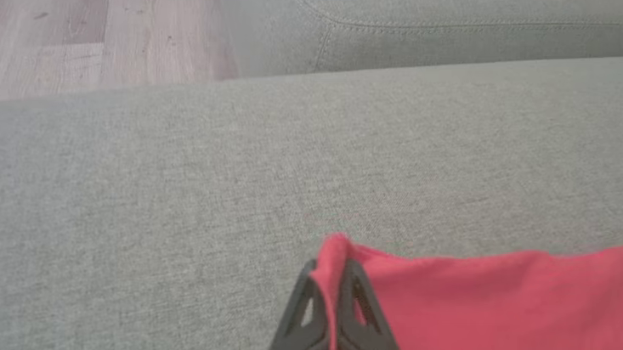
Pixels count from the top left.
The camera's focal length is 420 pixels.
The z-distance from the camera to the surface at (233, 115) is 24.2 centimetres.
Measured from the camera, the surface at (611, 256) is 16.3 centimetres away.
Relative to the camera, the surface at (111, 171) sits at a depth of 20.2 centimetres.
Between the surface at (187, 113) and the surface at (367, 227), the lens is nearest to the surface at (367, 227).
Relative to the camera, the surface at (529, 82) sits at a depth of 30.0 centimetres.
